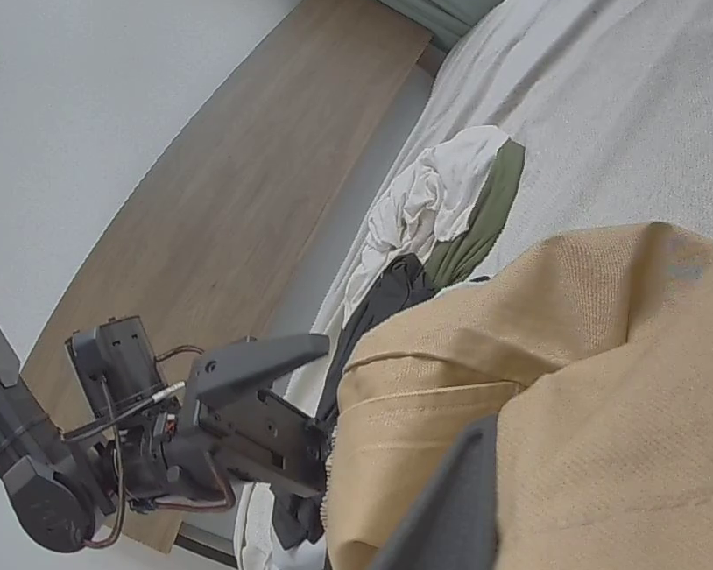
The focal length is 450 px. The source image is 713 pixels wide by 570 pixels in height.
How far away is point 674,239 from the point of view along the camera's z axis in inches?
6.60

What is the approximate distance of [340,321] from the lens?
835 mm

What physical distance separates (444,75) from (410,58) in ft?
0.481

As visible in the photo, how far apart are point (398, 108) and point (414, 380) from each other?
1.219 m

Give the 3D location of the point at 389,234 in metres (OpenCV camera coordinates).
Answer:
(0.043, -0.068, 0.620)

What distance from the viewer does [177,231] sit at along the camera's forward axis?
0.981 m

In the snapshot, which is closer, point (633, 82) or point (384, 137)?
point (633, 82)

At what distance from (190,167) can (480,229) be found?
76.6 centimetres

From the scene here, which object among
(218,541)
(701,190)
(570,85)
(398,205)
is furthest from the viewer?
(218,541)

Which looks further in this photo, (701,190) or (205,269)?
(205,269)

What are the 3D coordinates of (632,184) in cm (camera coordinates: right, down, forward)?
(19.6, -6.8, 28.0)

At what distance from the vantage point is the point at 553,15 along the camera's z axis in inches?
23.60

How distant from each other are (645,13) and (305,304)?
34.47 inches

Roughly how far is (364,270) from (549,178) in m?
0.305

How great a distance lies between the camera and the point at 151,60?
1089 mm

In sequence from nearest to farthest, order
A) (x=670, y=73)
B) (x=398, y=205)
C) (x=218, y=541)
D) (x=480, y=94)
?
(x=670, y=73) → (x=398, y=205) → (x=480, y=94) → (x=218, y=541)

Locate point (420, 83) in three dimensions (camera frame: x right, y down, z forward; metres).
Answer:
(0.176, -0.621, 1.321)

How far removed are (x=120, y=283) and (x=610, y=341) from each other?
3.147ft

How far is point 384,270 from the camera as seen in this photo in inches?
23.23

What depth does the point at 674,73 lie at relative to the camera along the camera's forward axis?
10.59 inches

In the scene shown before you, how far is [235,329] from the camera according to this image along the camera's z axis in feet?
3.197

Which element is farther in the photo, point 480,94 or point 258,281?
point 258,281

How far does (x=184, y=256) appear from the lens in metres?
0.974
